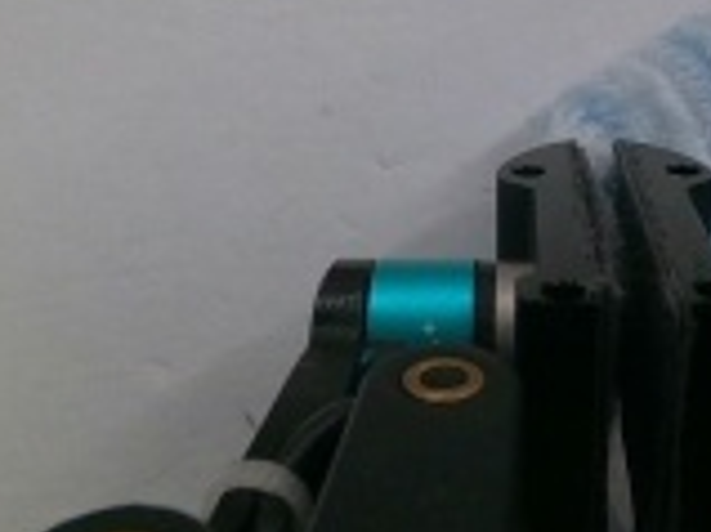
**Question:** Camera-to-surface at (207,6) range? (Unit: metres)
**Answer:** 0.136

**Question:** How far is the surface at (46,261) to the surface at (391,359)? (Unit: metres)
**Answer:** 0.057

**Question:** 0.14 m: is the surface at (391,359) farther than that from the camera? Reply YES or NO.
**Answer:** NO.

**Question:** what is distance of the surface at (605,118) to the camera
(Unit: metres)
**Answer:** 0.113

